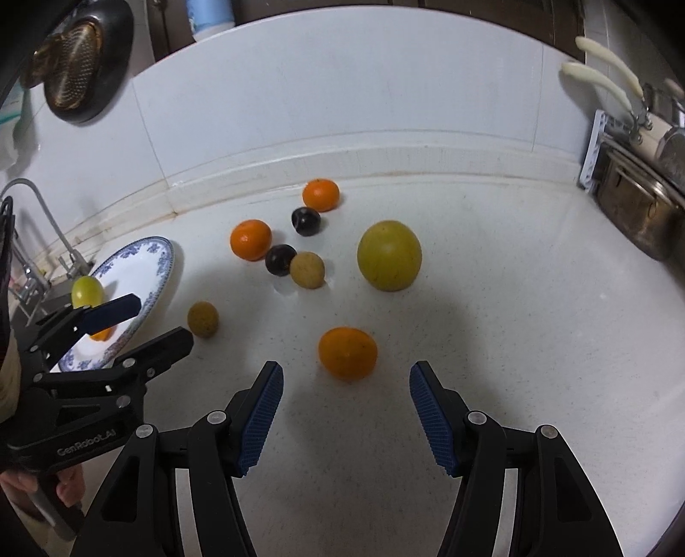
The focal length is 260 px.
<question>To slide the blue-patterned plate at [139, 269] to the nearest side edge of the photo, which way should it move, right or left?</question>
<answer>Left</answer>
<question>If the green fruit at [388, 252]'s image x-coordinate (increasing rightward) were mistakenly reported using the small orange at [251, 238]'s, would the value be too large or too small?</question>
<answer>Too small</answer>
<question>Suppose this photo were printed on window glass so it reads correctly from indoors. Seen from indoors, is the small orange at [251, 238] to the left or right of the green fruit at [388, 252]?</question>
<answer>Left</answer>
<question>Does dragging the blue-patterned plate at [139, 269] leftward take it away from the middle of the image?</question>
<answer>Yes</answer>
